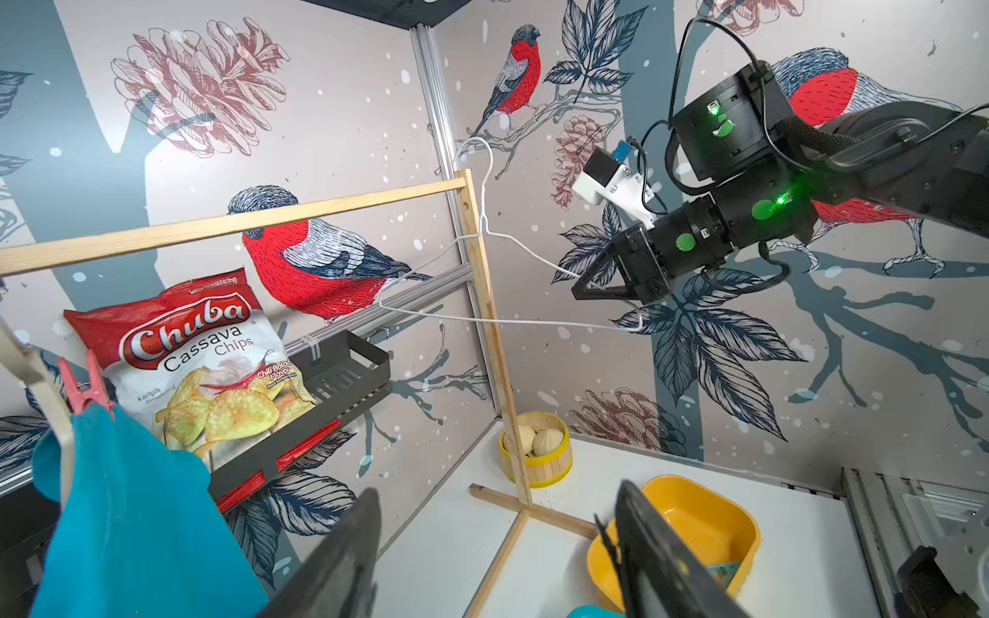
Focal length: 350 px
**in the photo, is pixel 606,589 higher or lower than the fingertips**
Pixel 606,589 is lower in the photo.

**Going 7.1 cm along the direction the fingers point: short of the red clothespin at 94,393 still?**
Yes.

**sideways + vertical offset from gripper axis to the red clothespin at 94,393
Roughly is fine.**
Shift 30 cm to the left and 9 cm down.

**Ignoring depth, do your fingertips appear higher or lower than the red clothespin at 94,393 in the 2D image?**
The fingertips are lower in the 2D image.

